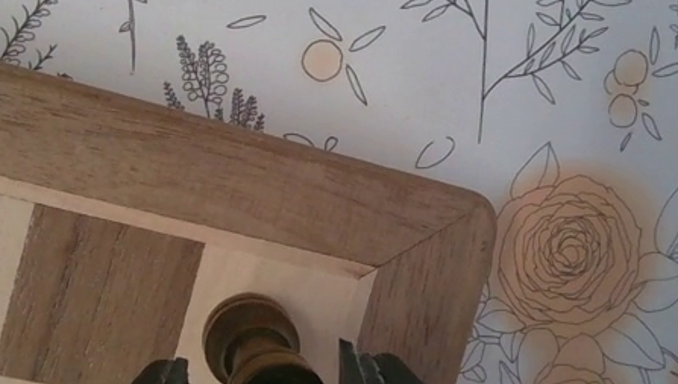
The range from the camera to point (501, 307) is 162 millimetres.
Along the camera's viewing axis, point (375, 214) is 124 millimetres out.
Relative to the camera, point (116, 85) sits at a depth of 132 millimetres.
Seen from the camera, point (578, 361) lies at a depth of 170 millimetres.
